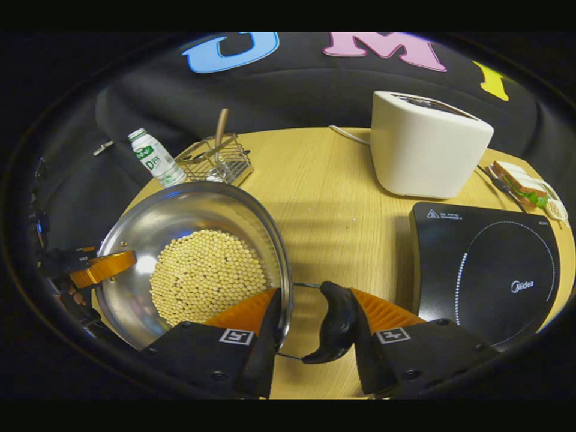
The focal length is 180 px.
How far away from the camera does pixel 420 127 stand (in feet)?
0.39

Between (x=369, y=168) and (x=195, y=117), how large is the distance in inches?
27.07

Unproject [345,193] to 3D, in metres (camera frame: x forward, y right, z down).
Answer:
(0.261, 0.084, -0.039)

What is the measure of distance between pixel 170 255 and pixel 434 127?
365mm

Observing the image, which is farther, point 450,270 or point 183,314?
point 183,314

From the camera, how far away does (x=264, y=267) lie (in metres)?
0.18

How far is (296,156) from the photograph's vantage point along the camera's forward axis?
14.14 inches

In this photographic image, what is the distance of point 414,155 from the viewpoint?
0.15m

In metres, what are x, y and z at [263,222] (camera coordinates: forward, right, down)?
(0.151, -0.021, 0.006)

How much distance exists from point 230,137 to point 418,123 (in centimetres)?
29.7

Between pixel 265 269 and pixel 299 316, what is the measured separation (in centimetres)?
6.9

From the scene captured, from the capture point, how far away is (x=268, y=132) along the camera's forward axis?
1.616 feet

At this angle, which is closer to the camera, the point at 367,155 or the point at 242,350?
the point at 242,350

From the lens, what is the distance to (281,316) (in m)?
0.11

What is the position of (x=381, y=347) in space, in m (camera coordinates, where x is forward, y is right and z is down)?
(0.046, 0.036, 0.061)

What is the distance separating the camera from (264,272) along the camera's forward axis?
0.18 m

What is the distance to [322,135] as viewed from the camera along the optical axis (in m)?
0.41

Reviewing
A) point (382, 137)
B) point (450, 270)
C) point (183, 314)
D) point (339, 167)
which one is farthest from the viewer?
point (339, 167)

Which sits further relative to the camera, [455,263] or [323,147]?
[323,147]

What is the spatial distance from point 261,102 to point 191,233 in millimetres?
563

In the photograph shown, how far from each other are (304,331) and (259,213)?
144 mm

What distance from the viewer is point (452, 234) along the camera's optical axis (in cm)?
12.6

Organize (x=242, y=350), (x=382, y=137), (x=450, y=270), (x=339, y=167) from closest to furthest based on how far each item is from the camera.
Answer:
(x=242, y=350), (x=450, y=270), (x=382, y=137), (x=339, y=167)
